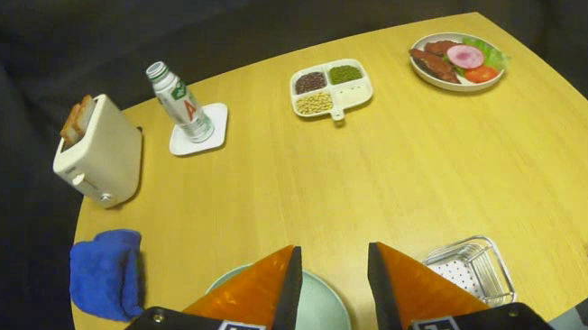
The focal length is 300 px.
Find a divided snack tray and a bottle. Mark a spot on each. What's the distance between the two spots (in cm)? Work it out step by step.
Divided snack tray: pixel (349, 94), depth ~ 57.9 cm
Bottle: pixel (172, 92), depth ~ 46.2 cm
Gap in the image plane ~ 31.4 cm
Depth gap = 57.9 - 46.2 = 11.7 cm
Straight-line distance = sqrt(gap in the image plane**2 + depth gap**2) = sqrt(31.4**2 + 11.7**2) = 33.5 cm
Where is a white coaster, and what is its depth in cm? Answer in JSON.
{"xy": [180, 146], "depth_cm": 55.7}
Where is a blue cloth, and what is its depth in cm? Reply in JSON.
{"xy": [105, 270], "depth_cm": 29.5}
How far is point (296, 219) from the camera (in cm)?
40.9
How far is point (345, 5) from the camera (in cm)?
65.1
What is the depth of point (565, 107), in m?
0.45
